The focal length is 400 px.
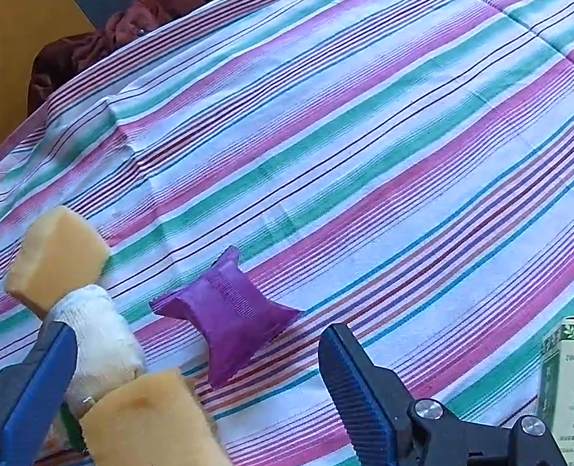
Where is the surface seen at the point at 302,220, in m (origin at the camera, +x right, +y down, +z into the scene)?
(0.009, -0.007, 0.233)

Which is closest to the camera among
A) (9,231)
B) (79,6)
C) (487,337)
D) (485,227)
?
(487,337)

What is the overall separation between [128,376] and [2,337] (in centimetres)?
15.8

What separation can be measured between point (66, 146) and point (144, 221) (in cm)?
14.1

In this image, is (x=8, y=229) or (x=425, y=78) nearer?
(x=425, y=78)

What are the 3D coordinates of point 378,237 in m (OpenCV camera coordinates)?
(0.050, 0.003, 0.214)

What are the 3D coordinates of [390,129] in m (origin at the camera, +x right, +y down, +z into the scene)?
(0.069, -0.065, 0.244)

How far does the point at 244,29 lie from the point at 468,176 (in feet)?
0.819

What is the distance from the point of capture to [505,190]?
0.661 ft

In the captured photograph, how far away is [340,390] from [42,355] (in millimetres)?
82

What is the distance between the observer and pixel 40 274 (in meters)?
0.203

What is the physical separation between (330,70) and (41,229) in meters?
0.234

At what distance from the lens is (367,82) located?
269 millimetres

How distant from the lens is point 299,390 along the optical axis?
186mm

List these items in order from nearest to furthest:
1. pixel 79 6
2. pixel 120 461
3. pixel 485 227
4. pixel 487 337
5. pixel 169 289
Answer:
pixel 120 461 → pixel 487 337 → pixel 485 227 → pixel 169 289 → pixel 79 6

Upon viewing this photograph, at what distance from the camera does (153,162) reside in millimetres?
291

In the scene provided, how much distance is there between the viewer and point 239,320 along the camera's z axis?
18.2 cm

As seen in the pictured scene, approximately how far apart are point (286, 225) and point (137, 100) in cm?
20.0

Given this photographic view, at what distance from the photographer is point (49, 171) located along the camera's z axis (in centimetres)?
32.7

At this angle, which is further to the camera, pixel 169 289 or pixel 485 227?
pixel 169 289

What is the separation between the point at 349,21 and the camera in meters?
0.306

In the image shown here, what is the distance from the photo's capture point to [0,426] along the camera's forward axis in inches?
2.34

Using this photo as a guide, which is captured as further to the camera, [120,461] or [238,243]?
[238,243]
